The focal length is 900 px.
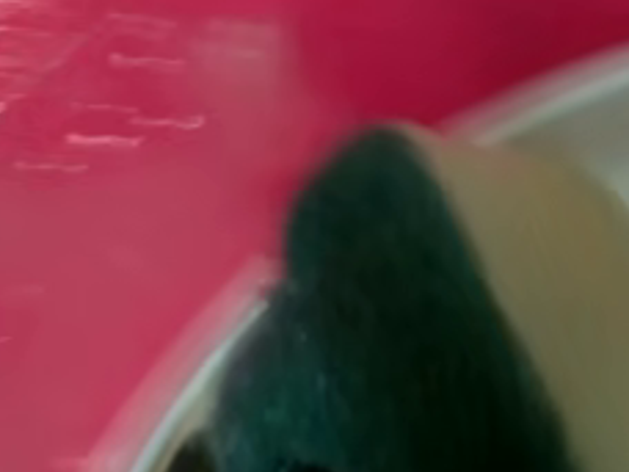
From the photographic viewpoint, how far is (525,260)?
104 millimetres

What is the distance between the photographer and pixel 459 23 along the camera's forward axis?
4.15 inches

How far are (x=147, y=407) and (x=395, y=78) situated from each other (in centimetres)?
4.9

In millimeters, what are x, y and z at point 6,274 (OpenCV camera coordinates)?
(-36, 4, 104)

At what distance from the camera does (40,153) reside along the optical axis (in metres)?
0.102

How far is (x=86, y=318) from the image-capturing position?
4.20 inches

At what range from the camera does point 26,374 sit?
0.351 feet

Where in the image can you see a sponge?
[445, 382]

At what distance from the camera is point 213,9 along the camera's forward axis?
102 millimetres

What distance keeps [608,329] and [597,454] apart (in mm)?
15

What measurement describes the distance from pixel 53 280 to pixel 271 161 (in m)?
0.029

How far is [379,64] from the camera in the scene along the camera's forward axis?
0.105m

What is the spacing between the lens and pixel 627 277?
110 mm

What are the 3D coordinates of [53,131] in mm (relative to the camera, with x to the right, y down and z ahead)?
(-30, -12, 102)
